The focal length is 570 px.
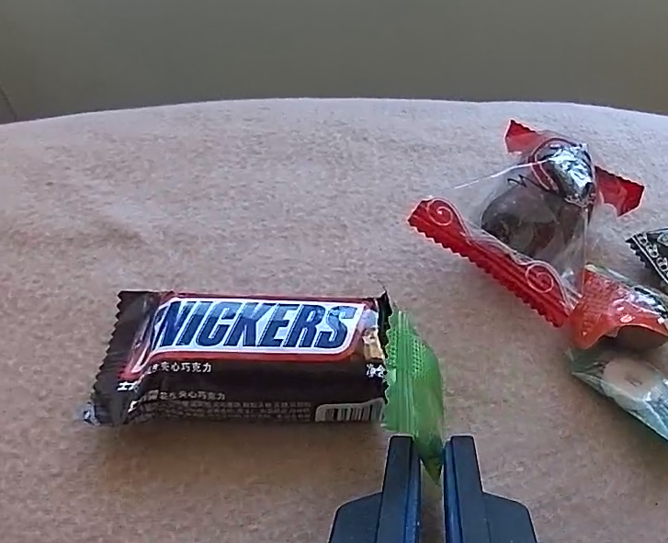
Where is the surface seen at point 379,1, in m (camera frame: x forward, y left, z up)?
(0.570, -0.040, 0.296)

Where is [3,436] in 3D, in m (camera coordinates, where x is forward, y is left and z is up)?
(0.124, 0.088, -0.040)

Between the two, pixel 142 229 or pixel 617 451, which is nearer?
pixel 617 451

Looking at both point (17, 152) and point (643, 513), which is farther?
point (17, 152)

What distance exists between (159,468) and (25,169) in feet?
0.432

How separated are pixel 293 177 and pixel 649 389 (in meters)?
0.135

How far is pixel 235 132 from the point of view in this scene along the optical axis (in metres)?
0.211

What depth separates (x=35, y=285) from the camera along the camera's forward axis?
0.156 metres

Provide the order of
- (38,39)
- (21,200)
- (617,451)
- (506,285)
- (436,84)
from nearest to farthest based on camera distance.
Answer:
(617,451), (506,285), (21,200), (38,39), (436,84)

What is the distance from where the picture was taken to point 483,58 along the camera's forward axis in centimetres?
64.2

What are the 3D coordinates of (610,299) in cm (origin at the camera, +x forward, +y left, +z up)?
(14.7, -7.8, -0.8)

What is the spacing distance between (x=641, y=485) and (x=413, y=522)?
0.254 feet

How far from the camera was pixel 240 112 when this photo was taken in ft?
0.726

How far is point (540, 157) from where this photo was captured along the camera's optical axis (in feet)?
0.524

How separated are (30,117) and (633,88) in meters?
0.798

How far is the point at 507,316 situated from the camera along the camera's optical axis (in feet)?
0.530

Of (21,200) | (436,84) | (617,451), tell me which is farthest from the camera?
(436,84)

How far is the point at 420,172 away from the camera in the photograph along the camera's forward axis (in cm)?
20.4

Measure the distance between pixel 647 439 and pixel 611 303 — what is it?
0.041m

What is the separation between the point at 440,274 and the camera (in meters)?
0.170

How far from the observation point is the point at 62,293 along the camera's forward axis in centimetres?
15.5

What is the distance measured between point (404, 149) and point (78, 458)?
0.155 metres

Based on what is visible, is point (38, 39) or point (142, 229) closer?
point (142, 229)
